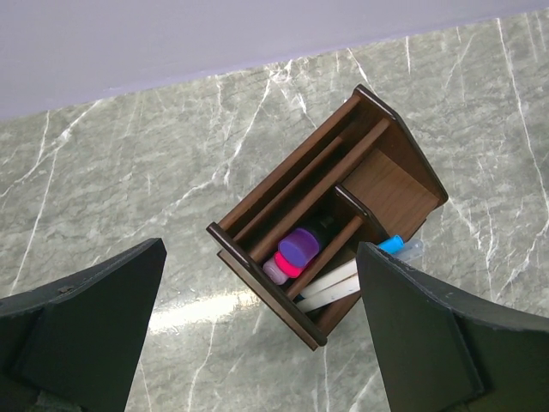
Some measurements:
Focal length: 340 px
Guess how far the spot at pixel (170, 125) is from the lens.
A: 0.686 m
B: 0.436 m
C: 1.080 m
B: 0.436 m
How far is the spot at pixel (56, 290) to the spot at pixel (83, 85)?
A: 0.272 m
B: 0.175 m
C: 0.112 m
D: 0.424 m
D: 0.424 m
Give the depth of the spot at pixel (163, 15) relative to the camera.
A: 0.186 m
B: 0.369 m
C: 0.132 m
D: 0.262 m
B: 0.369 m
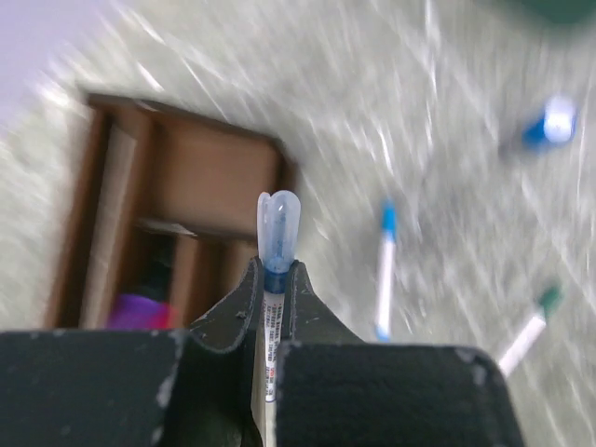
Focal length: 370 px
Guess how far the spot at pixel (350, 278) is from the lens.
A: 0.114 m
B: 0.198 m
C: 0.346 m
C: 0.346 m
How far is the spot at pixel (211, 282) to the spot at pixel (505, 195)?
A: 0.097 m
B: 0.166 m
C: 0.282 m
C: 0.282 m
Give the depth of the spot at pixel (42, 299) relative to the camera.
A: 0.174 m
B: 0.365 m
B: 0.365 m
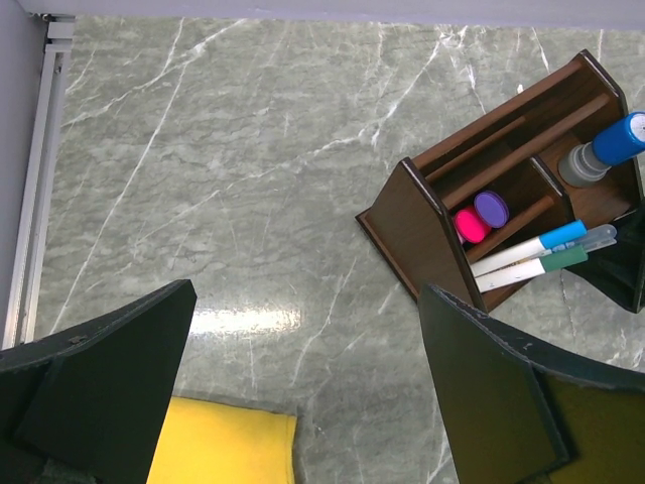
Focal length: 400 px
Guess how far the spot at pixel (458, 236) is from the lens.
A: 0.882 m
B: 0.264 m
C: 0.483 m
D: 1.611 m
B: 0.264 m
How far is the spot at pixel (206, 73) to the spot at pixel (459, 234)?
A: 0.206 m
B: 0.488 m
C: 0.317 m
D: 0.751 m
C: 0.317 m
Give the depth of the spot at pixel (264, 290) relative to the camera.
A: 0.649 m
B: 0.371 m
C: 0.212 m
B: 0.371 m
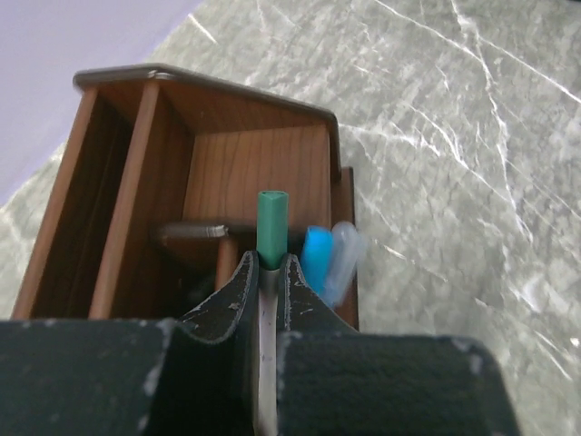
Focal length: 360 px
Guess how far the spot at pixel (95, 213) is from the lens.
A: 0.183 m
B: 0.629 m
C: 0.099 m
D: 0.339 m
A: 0.183 m
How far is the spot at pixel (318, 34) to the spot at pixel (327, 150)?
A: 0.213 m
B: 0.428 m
A: 0.213 m
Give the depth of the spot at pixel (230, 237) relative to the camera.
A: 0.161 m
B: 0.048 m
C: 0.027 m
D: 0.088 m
A: 0.161 m
